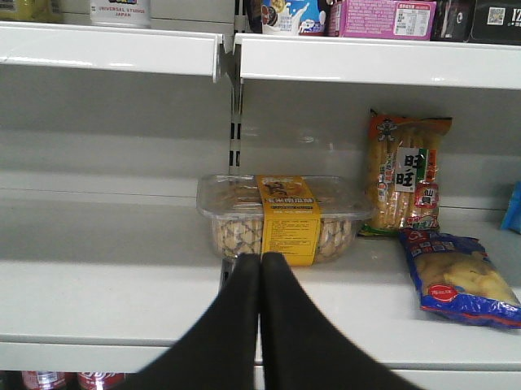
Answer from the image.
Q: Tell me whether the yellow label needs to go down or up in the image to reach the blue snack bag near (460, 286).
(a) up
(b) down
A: b
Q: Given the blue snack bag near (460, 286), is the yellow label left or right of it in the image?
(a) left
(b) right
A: a
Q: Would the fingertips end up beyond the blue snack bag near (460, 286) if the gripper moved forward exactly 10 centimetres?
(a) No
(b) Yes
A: a
